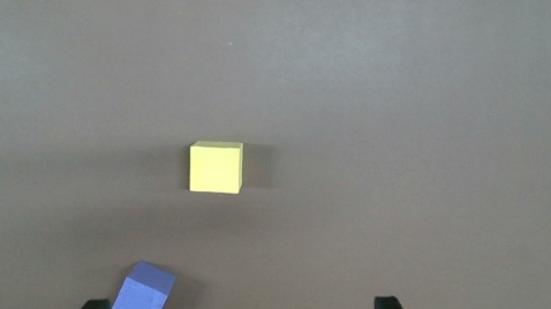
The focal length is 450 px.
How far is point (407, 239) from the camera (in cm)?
64.3
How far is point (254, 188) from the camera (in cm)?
63.3
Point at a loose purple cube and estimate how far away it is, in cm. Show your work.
Position in the image: (141, 296)
Edges: (122, 285), (164, 306)
Apparent span = √((164 − 122)² + (306 − 285)²) = 47 px
True span ≈ 6.1 cm
Depth = focal length × true span / apparent span = 450 × 6.1 / 47 = 58.4 cm
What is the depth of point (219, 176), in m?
0.573
